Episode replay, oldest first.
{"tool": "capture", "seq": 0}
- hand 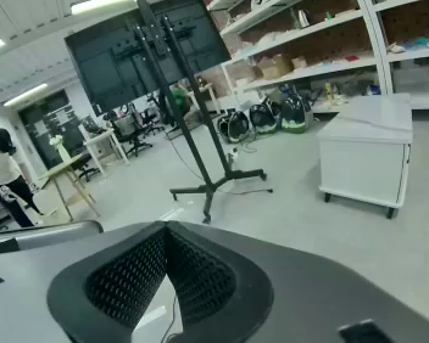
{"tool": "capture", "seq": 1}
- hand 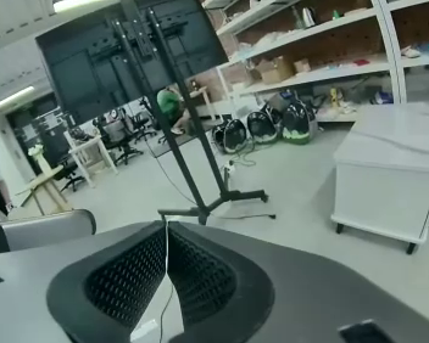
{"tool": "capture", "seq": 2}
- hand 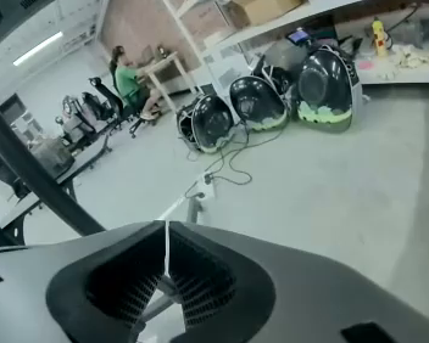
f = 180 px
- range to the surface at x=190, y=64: 2.7 m
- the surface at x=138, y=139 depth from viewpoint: 2.5 m
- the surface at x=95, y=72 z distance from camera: 3.9 m
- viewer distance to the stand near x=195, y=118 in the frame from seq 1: 1.2 m
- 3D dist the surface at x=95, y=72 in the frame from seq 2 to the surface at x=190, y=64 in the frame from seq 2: 3.3 m
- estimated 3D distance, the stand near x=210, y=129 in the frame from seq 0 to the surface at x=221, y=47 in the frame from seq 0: 0.7 m
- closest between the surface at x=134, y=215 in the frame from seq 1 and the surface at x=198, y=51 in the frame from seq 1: the surface at x=198, y=51 in the frame from seq 1
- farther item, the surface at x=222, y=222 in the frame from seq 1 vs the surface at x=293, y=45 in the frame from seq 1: the surface at x=293, y=45 in the frame from seq 1
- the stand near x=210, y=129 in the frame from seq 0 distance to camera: 1.5 m
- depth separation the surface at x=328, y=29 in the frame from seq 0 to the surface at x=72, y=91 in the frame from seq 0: 1.9 m
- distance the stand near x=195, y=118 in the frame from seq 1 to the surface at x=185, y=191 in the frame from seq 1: 1.0 m
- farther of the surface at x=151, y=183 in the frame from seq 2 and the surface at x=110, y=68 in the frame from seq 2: the surface at x=110, y=68 in the frame from seq 2
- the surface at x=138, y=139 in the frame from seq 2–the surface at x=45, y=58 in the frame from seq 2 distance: 4.0 m
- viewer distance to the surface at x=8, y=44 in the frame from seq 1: 1.3 m
